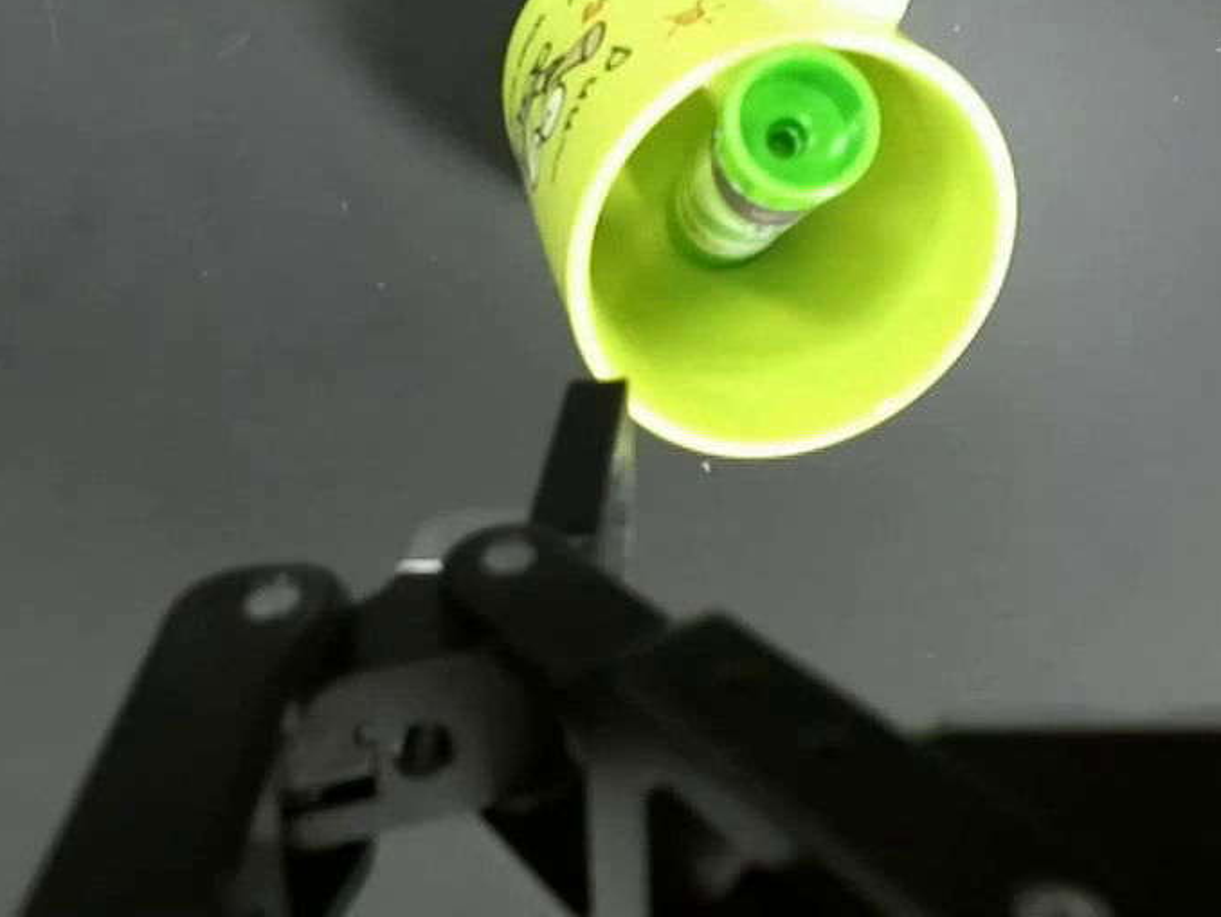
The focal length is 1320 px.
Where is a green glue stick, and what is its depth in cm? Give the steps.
Position in the image: (791, 145)
Opposite edges: (724, 96), (808, 213)
Apparent size = sqrt((808 - 724)^2 + (213 - 96)^2) = 144 px
Physical size: about 2.4 cm
Distance = focal length * physical size / apparent size = 1320 * 2.4 / 144 = 22.0 cm
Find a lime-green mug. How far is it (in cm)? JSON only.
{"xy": [777, 352], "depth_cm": 28.2}
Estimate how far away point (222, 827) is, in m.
0.083
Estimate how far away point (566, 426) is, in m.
0.141
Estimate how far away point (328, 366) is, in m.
0.328
